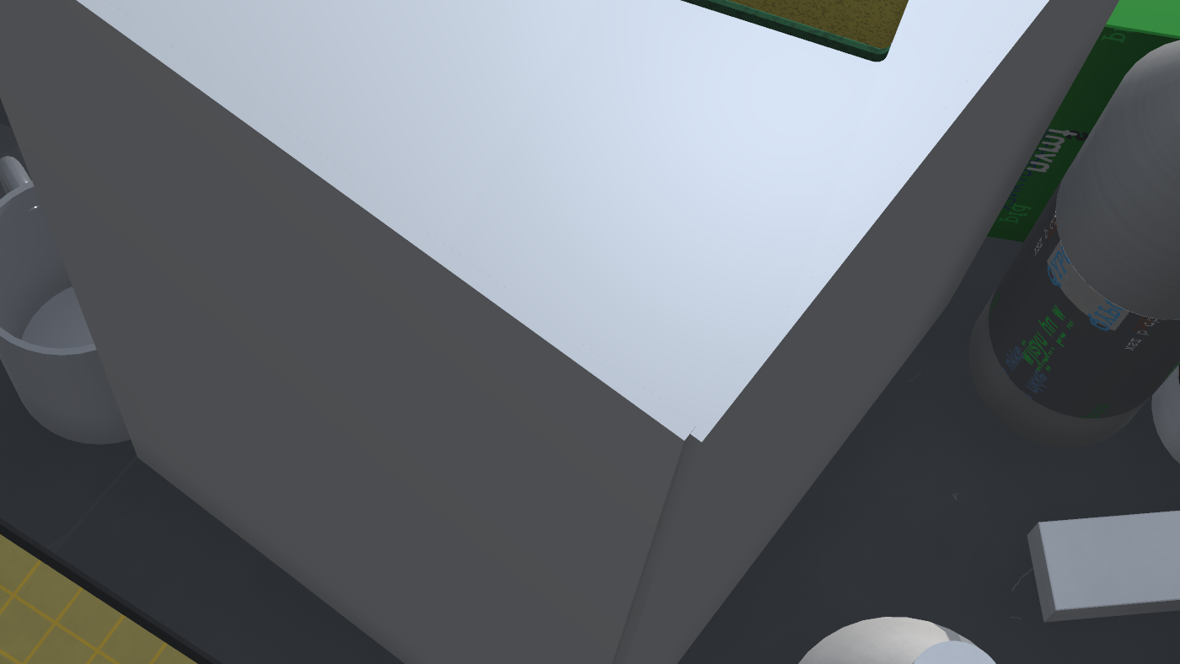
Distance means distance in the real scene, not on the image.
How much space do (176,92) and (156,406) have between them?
331 mm

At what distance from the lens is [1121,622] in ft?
3.19

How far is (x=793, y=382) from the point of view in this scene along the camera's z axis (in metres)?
0.61

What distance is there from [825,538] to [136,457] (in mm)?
322

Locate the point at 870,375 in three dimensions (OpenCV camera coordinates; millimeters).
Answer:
(116, 18, 870)

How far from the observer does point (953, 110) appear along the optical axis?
21.75 inches

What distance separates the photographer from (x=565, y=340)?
1.701 feet

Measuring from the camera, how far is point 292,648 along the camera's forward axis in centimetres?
94.2

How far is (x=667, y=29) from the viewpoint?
55.6 cm

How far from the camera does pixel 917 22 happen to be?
22.14 inches

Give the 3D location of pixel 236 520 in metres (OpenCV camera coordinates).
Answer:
(-0.158, 0.084, 0.937)

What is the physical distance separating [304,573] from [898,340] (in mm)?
280

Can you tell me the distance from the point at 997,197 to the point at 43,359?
403 millimetres

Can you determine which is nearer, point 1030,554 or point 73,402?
point 73,402

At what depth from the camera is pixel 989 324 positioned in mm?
982

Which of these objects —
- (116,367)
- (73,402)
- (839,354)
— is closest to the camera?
(839,354)

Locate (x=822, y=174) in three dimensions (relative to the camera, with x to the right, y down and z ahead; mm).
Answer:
(60, -41, 542)

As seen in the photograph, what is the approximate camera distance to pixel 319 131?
21.14 inches

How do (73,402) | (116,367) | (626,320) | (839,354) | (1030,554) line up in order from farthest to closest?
(1030,554) → (73,402) → (116,367) → (839,354) → (626,320)

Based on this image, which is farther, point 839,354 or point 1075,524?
point 1075,524

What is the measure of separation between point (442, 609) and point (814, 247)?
32.9 cm

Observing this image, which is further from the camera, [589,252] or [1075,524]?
[1075,524]

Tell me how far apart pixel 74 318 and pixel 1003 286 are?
1.425 ft
